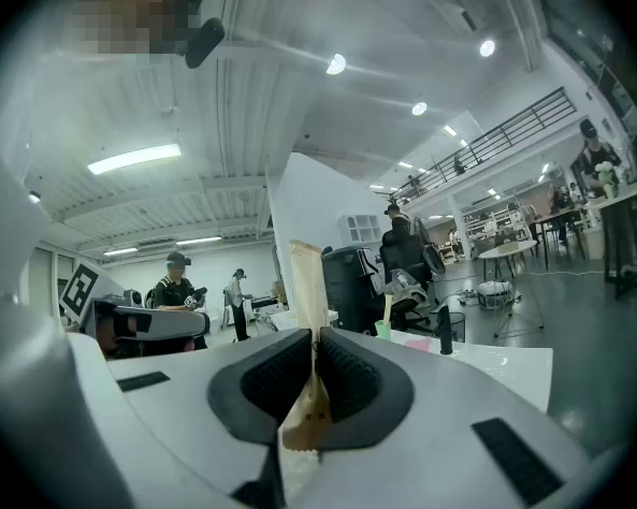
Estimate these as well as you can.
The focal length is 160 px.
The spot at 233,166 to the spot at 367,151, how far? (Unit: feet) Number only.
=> 22.6
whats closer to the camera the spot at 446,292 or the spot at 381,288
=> spot at 381,288
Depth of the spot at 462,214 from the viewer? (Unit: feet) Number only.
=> 15.5
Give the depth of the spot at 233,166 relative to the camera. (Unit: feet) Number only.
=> 7.4
